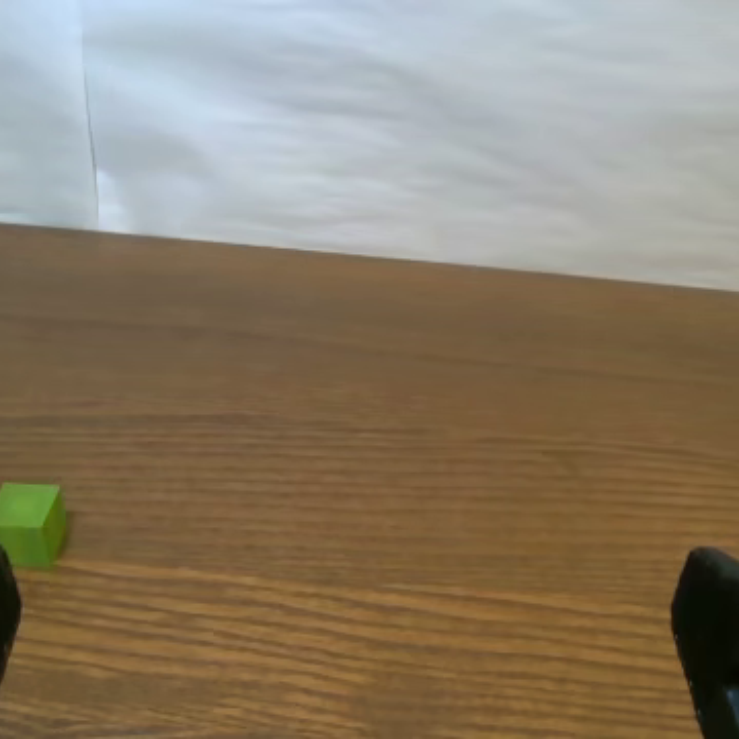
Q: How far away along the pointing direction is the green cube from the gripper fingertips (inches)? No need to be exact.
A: Roughly 6 inches ahead of the tips.
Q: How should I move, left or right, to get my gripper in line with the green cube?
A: Left for the green cube.
